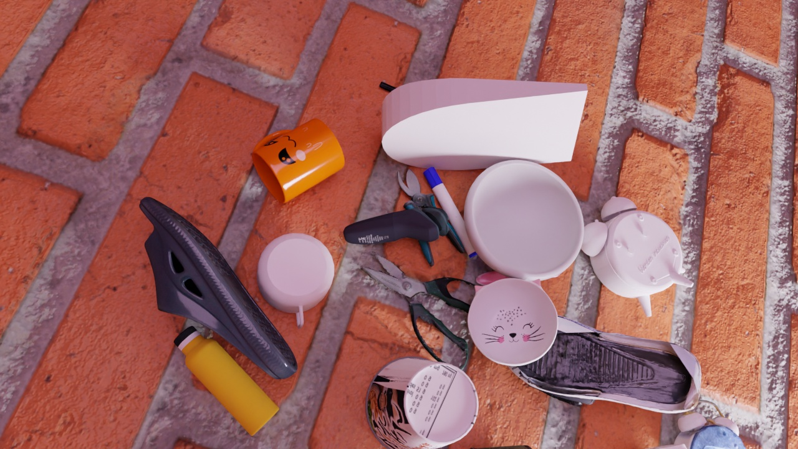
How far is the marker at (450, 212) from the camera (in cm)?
82.6
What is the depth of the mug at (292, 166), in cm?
77.3
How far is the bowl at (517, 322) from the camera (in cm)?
75.4
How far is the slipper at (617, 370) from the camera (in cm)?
77.4
